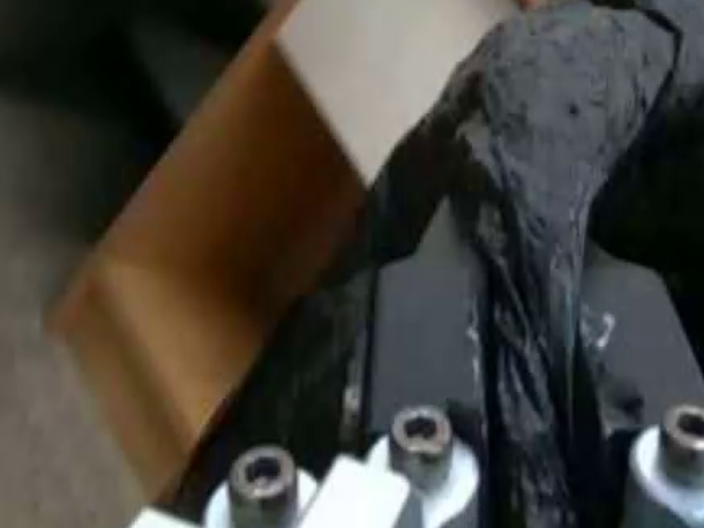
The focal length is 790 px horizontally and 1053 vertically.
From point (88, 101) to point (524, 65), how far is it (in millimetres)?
840

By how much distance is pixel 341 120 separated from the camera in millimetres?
585

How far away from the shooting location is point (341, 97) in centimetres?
58.4

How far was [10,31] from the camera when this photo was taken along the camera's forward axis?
2.545 ft

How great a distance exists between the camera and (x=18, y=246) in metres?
0.68

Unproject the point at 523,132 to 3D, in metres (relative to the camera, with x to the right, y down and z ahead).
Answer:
(0.028, -0.016, 0.125)

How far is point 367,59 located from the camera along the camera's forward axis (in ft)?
1.89

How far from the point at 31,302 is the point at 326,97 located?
27.5 cm

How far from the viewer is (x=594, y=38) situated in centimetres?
13.9

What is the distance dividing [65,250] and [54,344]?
9.4 centimetres

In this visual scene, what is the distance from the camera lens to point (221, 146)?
2.120ft

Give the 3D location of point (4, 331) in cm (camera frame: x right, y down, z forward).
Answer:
(-26.0, 3.8, 62.0)

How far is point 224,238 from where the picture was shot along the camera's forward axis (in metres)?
0.76

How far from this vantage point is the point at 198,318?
71.9 cm

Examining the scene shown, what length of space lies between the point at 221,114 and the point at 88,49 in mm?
413

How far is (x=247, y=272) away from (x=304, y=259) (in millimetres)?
88

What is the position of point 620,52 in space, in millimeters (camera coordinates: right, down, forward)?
(48, -29, 139)
